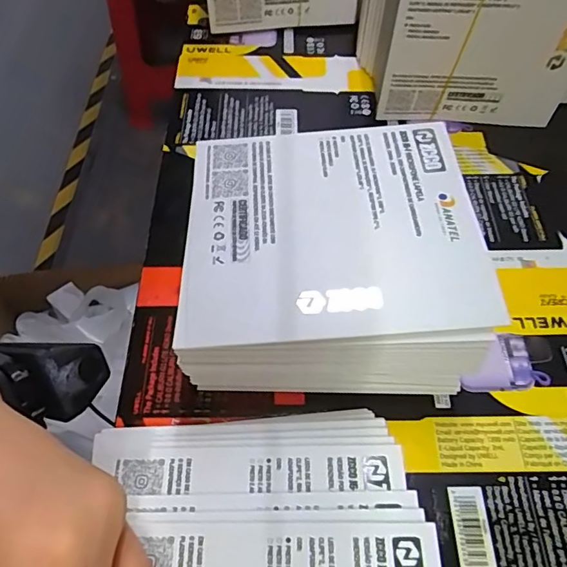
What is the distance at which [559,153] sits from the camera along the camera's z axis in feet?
1.133

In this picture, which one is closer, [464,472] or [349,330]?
[349,330]

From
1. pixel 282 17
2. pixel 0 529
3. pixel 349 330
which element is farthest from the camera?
pixel 282 17

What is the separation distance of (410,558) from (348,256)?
0.113 meters

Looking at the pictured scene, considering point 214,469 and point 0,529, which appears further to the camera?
point 214,469

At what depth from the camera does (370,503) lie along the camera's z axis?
0.628ft

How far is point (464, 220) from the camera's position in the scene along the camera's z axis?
210 mm

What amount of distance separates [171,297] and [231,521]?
4.65 inches

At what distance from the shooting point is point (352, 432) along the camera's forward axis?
211mm

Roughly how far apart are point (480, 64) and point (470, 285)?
0.561 ft

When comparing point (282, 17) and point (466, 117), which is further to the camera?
point (282, 17)

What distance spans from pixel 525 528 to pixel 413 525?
5.5cm

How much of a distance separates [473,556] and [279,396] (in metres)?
0.101

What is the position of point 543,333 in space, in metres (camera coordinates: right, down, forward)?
(0.129, 0.025, 0.251)

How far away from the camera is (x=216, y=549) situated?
183 mm

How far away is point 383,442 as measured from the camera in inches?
8.11

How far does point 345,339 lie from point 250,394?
0.068 meters

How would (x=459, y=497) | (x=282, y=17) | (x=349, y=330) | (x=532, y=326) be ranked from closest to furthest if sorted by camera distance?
(x=349, y=330), (x=459, y=497), (x=532, y=326), (x=282, y=17)

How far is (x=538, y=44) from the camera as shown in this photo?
0.929 feet

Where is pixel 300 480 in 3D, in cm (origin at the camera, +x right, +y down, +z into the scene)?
(0.7, 7.7, 19.7)

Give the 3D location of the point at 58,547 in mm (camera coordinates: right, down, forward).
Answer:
(-58, 69, 131)

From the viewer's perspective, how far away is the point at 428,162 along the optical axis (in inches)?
9.10

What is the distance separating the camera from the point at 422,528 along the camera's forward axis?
184 mm
